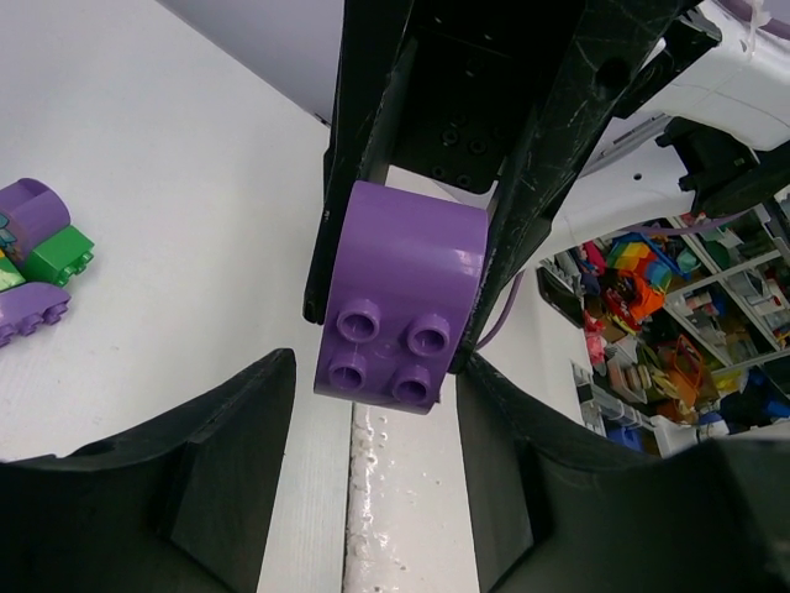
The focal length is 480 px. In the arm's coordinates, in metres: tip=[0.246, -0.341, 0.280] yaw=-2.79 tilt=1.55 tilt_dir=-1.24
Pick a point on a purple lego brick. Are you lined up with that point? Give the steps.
Purple lego brick: pixel (410, 250)
Where the gripper would land if it went straight down: (372, 359)
Error right in the image ≈ -0.028 m, after correcting for the viewing angle (in raw pixels, the point is right of the landing spot)
Error up in the image ≈ -0.004 m
Image right, in the arm's axes = (cos(yaw), sin(yaw)) = (cos(-2.79), sin(-2.79)) = (-0.939, -0.344)
Image up, in the arm's axes = (-sin(yaw), cos(yaw)) = (0.344, -0.939)
Move = error right * image right + error up * image up = -0.028 * (-0.939, -0.344) + (-0.004) * (0.344, -0.939) = (0.025, 0.013) m
Goal = tip + move = (0.246, -0.341) + (0.025, 0.013) = (0.271, -0.328) m
Distance to move = sqrt(0.025^2 + 0.013^2) = 0.028 m
Lined up (within 0.02 m)? 0.028 >= 0.02, so no
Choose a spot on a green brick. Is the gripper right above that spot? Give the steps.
Green brick: pixel (62, 258)
Where the gripper would land if it went straight down: (372, 359)
Error right in the image ≈ -0.085 m
Error up in the image ≈ 0.125 m
Image right, in the arm's axes = (cos(yaw), sin(yaw)) = (cos(-2.79), sin(-2.79)) = (-0.939, -0.344)
Image up, in the arm's axes = (-sin(yaw), cos(yaw)) = (0.344, -0.939)
Move = error right * image right + error up * image up = -0.085 * (-0.939, -0.344) + 0.125 * (0.344, -0.939) = (0.123, -0.088) m
Goal = tip + move = (0.246, -0.341) + (0.123, -0.088) = (0.369, -0.429) m
Distance to move = sqrt(0.123^2 + (-0.088)^2) = 0.151 m
Lined up (within 0.02 m)? 0.151 >= 0.02, so no
